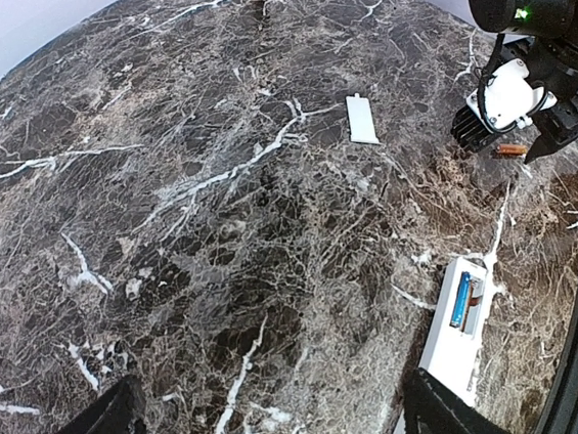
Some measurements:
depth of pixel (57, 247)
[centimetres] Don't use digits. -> twenty-four centimetres
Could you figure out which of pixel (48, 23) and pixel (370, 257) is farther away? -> pixel (48, 23)
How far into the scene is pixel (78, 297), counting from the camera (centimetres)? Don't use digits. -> twenty-three centimetres
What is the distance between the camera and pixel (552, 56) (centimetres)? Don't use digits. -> twenty-one centimetres
